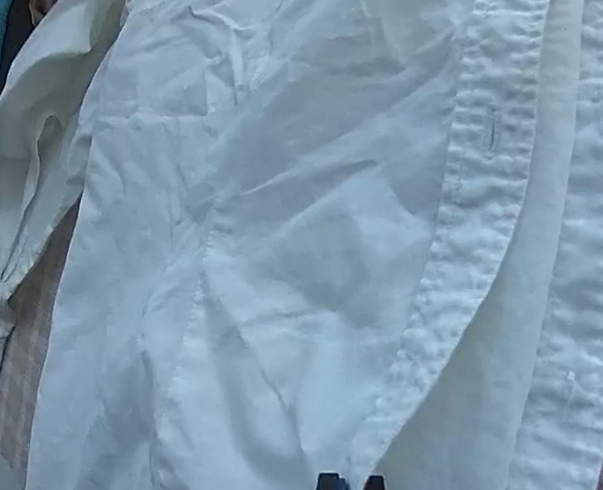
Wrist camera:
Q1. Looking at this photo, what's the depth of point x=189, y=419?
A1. 172 millimeters.

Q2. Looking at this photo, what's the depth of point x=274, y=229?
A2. 177 millimeters.

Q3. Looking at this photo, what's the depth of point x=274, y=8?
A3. 210 millimeters.

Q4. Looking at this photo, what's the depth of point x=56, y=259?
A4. 324 millimeters.

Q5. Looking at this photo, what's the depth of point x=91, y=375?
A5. 220 millimeters.

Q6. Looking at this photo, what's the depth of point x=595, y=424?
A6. 103 millimeters.

